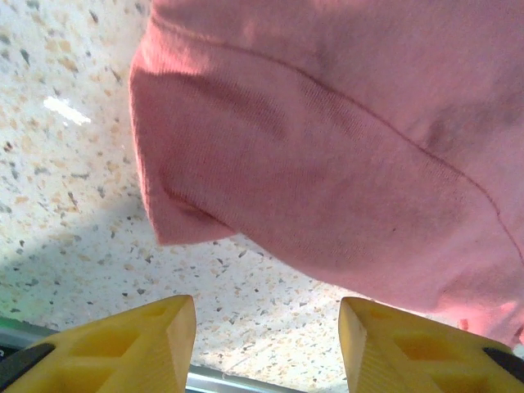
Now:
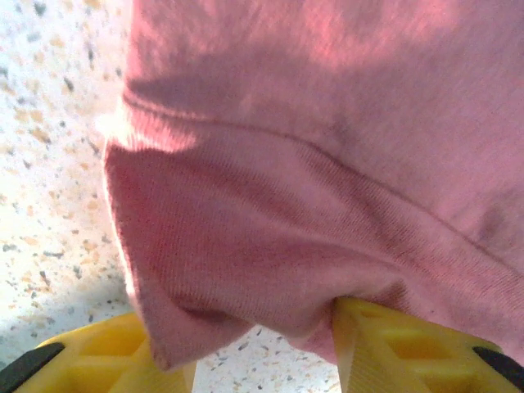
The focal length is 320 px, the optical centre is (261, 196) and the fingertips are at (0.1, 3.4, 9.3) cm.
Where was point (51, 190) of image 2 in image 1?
[78, 115]
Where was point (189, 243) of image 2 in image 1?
[193, 154]
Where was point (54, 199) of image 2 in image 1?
[81, 123]
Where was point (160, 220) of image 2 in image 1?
[173, 134]
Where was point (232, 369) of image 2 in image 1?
[233, 275]
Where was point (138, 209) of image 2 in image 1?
[155, 123]
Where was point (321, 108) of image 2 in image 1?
[306, 37]
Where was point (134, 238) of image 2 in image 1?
[148, 148]
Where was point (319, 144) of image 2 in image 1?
[305, 68]
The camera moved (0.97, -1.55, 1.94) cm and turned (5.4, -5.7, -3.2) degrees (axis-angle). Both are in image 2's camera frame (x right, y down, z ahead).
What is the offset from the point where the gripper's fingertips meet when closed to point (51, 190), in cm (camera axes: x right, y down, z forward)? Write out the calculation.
Same point in image 1: (78, 115)
Lens distortion: small
With the camera's turn undone = (78, 115) rotated by (-5.4, 5.7, 3.2) degrees = (125, 141)
Disparity in x = 125 − 51 = 74 px
Pixels from centre = 125 − 261 = -136 px
Depth = (focal length × move right − pixels from centre × move ahead) ÷ disparity = (320 × 0.97 − (-136) × 1.94) ÷ 74 = (310.4 − (-263.84)) ÷ 74 = 574.24 ÷ 74 = 7.8 cm
Right of the camera = (x − centre x) × depth ÷ focal length = (51 − 261) × 7.8 ÷ 320 = -5.1 cm
Down from the camera = (y − centre y) × depth ÷ focal length = (190 − 196) × 7.8 ÷ 320 = -0.1 cm
Offset = (right, down, depth) − fingertips = (-5.1, -0.1, 7.8) − (0.1, 3.4, 9.3) = (-5.2, -3.5, -1.5) cm
Between the fingers? no
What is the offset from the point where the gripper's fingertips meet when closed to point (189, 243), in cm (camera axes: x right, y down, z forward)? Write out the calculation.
Same point in image 1: (193, 154)
Lens distortion: small
With the camera's turn undone = (193, 154) rotated by (-5.4, 5.7, 3.2) degrees = (228, 182)
Disparity in y = 182 − 243 = -61 px
Pixels from centre = 182 − 196 = -14 px
Depth = (focal length × move down − pixels from centre × move ahead) ÷ disparity = (320 × (-1.55) − (-14) × 1.94) ÷ (-61) = (-496 − (-27.16)) ÷ (-61) = -468.84 ÷ (-61) = 7.7 cm
Right of the camera = (x − centre x) × depth ÷ focal length = (189 − 261) × 7.7 ÷ 320 = -1.7 cm
Down from the camera = (y − centre y) × depth ÷ focal length = (243 − 196) × 7.7 ÷ 320 = 1.1 cm
Offset = (right, down, depth) − fingertips = (-1.7, 1.1, 7.7) − (0.1, 3.4, 9.3) = (-1.8, -2.3, -1.6) cm
Between the fingers? no
